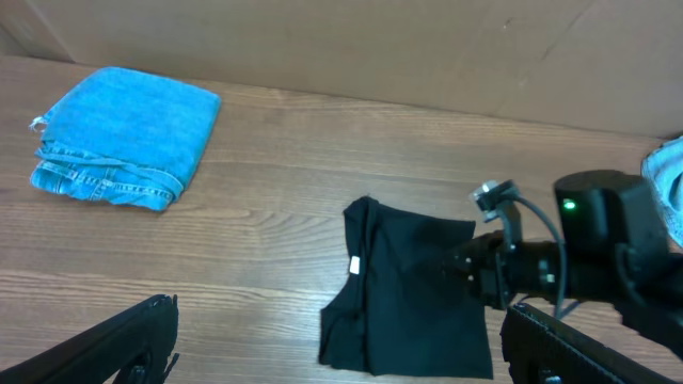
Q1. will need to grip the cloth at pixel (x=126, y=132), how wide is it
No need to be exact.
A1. 286 mm

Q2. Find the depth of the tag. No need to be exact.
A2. 552 mm

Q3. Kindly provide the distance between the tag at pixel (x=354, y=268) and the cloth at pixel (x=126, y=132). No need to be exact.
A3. 417 mm

